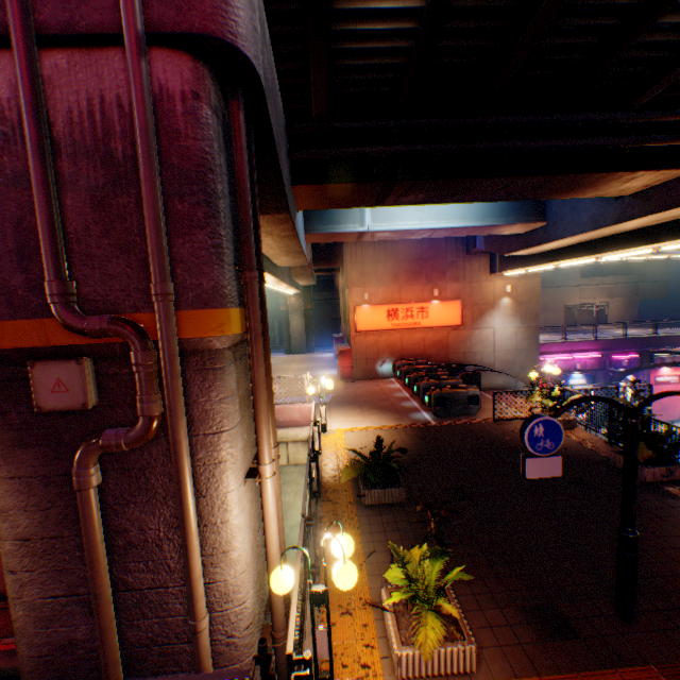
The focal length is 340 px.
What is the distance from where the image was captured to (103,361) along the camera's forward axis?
400 cm

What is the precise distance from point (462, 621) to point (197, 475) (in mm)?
4134

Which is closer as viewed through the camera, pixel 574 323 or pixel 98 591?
pixel 98 591

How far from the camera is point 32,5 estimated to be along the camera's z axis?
11.4 feet

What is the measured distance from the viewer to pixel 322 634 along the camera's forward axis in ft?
13.5

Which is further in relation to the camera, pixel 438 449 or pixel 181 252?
pixel 438 449

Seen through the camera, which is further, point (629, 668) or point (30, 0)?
point (629, 668)

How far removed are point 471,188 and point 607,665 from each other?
363 inches

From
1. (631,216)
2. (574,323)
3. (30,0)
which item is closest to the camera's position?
(30,0)

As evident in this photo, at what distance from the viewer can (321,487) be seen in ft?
30.2

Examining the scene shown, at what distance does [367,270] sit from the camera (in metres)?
21.1

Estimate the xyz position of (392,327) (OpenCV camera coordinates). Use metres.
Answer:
(3.30, -0.77, 21.33)

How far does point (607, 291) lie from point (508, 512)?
53685 mm

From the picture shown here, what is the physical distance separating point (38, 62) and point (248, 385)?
4247mm

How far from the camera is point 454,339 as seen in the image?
21.8 m

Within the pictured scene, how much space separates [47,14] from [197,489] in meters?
5.38

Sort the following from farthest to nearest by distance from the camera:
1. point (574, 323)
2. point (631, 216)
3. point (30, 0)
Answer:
1. point (574, 323)
2. point (631, 216)
3. point (30, 0)

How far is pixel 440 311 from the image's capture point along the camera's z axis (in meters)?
21.4

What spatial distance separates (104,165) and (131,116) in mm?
601

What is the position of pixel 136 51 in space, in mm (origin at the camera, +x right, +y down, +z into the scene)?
(-2024, -2870, 3383)

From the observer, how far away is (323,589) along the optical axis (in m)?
4.03

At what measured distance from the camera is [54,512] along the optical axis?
4160 millimetres

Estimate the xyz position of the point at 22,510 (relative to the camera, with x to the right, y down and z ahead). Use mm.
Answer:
(-3862, 2077, 4141)
